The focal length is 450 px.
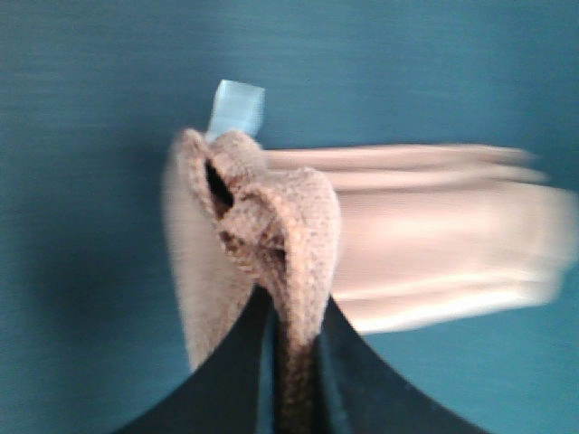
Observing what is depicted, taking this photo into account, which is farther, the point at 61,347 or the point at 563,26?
the point at 563,26

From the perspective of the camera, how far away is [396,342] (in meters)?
0.275

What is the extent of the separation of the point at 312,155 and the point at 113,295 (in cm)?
12.9

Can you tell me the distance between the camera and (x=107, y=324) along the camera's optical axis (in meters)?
0.216

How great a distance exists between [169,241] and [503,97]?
251mm

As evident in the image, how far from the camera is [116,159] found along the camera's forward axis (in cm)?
22.2

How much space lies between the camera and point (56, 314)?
20.8 centimetres

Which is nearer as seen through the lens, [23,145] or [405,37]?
[23,145]

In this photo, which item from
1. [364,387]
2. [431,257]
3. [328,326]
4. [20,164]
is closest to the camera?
[364,387]

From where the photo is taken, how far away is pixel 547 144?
335 mm

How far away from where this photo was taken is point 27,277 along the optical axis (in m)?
0.204

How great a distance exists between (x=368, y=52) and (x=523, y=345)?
0.749 feet

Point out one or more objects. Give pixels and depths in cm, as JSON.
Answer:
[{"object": "small white tag", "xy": [237, 109], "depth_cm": 24.6}]

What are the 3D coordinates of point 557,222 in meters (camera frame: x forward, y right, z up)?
(0.332, 0.199, -0.019)

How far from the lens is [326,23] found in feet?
0.888

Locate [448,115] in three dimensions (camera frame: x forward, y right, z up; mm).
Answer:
(301, 108, 55)

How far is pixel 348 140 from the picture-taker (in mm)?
272

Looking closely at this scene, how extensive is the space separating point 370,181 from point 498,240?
0.345 ft
